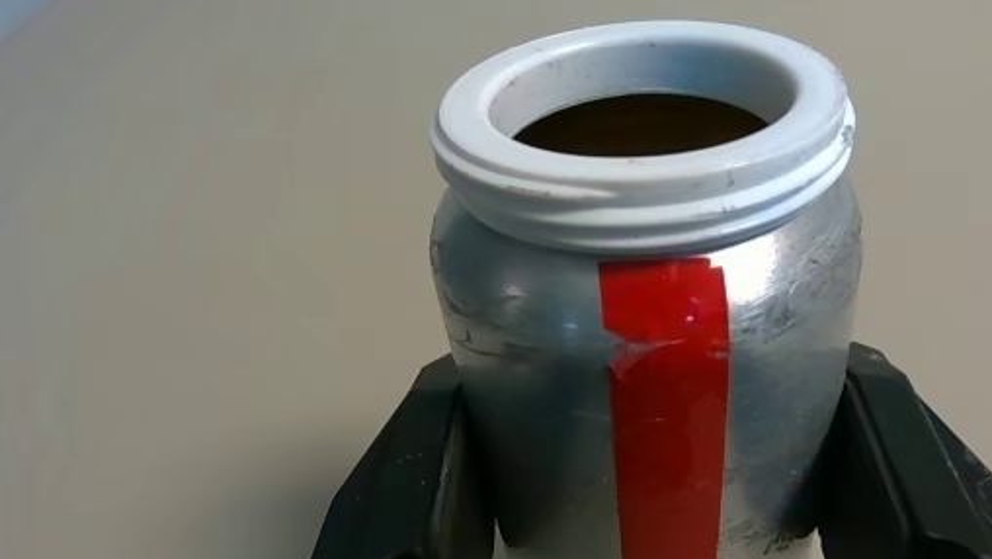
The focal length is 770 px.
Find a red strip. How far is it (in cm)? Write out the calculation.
Pixel: (664, 309)
Opposite edges: (616, 469), (724, 461)
Apparent size = √((724 - 616)² + (469 - 461)²) = 108 px
Real size ≈ 1.2 cm
Depth = focal length × real size / apparent size = 770 × 1.2 / 108 = 8.6 cm
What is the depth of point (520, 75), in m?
0.096
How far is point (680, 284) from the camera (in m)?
0.079
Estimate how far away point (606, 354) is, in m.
0.080
